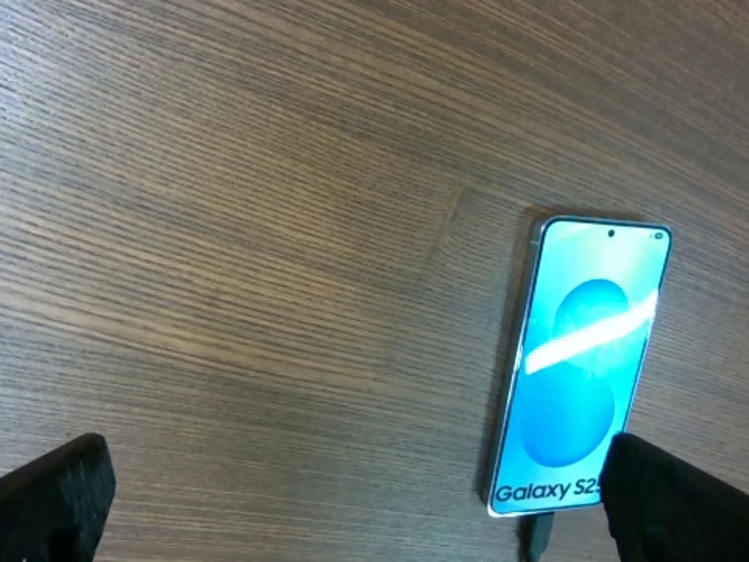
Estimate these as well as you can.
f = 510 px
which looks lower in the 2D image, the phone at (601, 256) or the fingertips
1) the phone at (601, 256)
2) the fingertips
2
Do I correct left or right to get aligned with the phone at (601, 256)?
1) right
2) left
1
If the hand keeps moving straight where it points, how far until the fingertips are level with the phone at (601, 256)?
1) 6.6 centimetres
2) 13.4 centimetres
2
